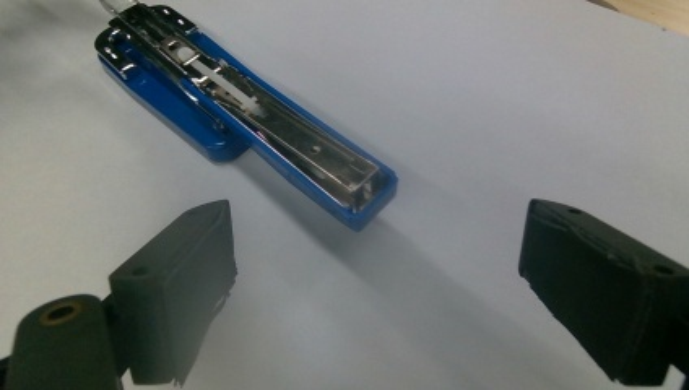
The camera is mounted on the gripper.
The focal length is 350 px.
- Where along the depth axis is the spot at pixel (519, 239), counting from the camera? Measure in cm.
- 14.8 centimeters
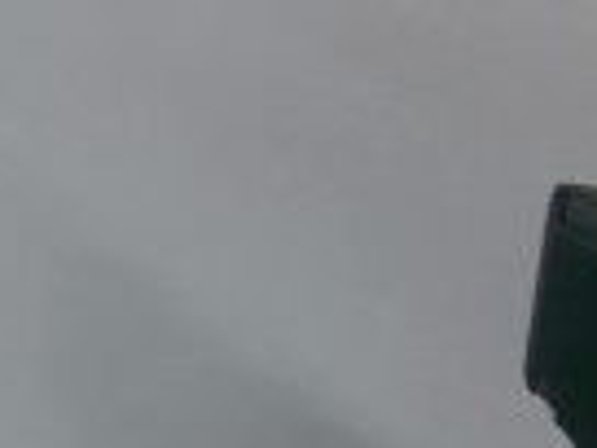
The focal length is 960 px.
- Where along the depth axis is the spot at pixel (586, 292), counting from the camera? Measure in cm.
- 9.7 centimeters
